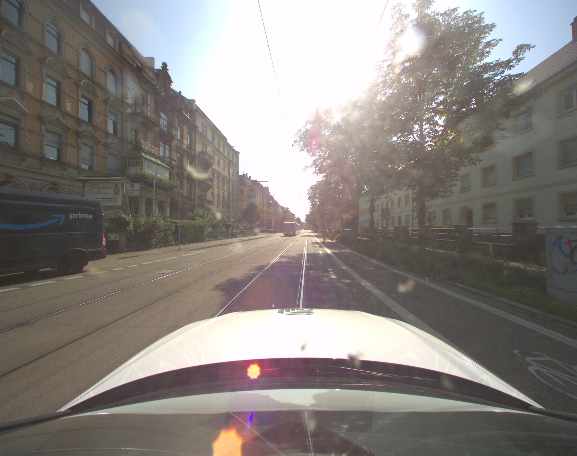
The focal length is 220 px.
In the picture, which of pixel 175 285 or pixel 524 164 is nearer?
pixel 175 285

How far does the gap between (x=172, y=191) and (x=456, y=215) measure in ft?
102

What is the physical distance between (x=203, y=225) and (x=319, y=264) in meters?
17.2

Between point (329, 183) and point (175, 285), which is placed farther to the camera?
point (329, 183)

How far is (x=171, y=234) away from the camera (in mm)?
18099

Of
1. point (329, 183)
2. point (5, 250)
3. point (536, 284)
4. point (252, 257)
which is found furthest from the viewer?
point (329, 183)

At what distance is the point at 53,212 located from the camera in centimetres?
680

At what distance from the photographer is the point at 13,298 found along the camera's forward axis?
4.80m

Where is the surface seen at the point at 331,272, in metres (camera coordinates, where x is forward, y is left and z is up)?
(7.61, -1.37, -1.60)

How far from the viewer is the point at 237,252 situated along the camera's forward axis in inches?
569

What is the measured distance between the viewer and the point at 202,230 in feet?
74.6

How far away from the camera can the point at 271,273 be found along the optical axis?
7.47m

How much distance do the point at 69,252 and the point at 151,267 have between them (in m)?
2.44

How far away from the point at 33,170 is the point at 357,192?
76.3 feet

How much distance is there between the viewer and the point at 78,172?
53.4ft

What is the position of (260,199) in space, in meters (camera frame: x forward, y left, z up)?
(78.79, 11.71, 9.70)

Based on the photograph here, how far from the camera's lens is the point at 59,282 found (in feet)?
20.8

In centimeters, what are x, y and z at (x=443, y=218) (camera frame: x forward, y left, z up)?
(2361, -1647, 89)

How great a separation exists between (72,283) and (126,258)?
20.5 feet

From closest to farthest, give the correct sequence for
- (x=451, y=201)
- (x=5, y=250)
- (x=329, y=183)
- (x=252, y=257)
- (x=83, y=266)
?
(x=5, y=250), (x=83, y=266), (x=252, y=257), (x=451, y=201), (x=329, y=183)

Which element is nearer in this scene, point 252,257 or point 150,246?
point 252,257

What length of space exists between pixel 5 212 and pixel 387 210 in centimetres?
4155

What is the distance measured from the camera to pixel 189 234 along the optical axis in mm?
20373
